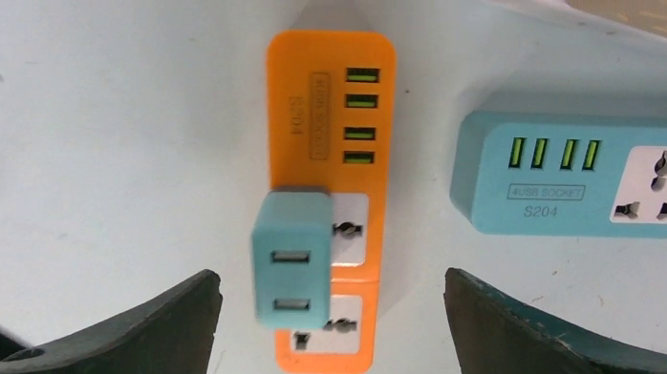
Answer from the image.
Which should be considered farther from the gripper's fingertips, the blue power strip at x=561, y=176 or the white plug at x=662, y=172?
white plug

To place the orange power strip at x=331, y=67 at the white plug, which direction across the image would it travel, left or right?
right

Is a 45 millimeters forward movement of the gripper going to overshoot the orange power strip at x=331, y=67 with the fingertips?
Nope.

